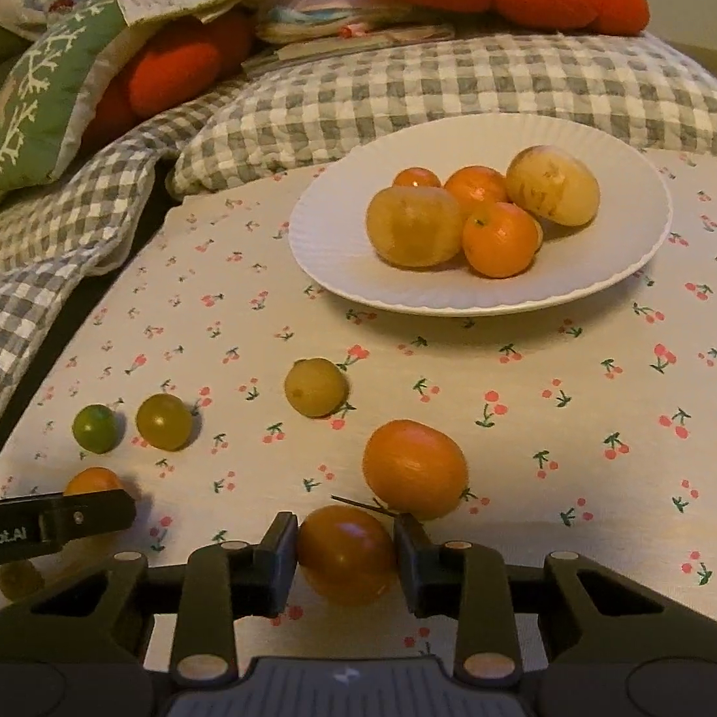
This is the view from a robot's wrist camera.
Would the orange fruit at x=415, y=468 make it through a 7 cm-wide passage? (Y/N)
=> Y
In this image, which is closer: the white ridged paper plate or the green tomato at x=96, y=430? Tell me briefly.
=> The white ridged paper plate is closer.
